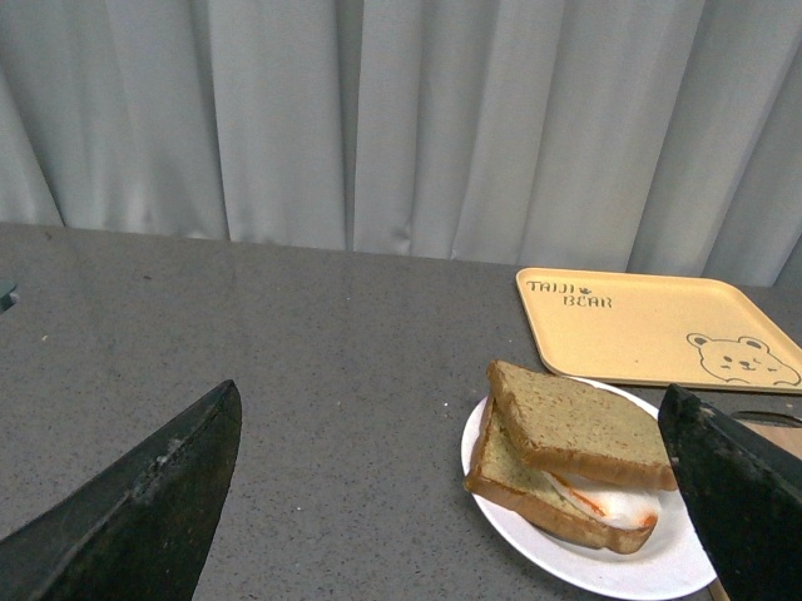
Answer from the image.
<question>Does the egg have to be shifted right or left in the frame to come in line with the gripper?</question>
<answer>Left</answer>
<question>I'm trying to figure out the layout here. Is the egg on the left or the right of the slice in the photo?</question>
<answer>Right</answer>
<question>Would going 71 mm forward take the gripper's fingertips beyond the slice?</question>
<answer>No</answer>
<question>fingertips short of the egg after moving the gripper 400 mm forward?</question>
<answer>No</answer>
